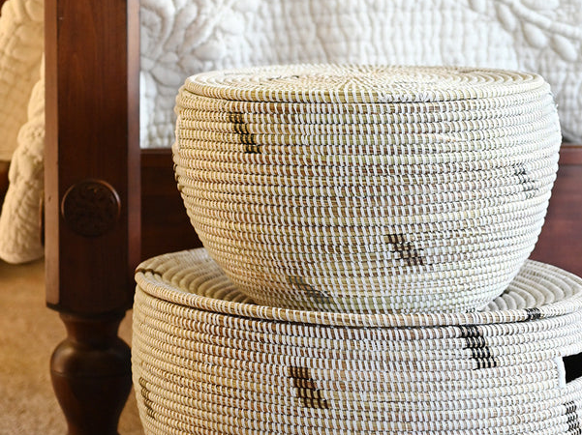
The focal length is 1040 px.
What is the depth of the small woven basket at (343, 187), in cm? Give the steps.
Endpoints: (175, 168), (557, 168)
Physical size ≈ 32.2 cm
Apparent size = 557 − 175 = 382 px
Depth = focal length × physical size ÷ apparent size = 1040 × 32.2 ÷ 382 = 87.7 cm
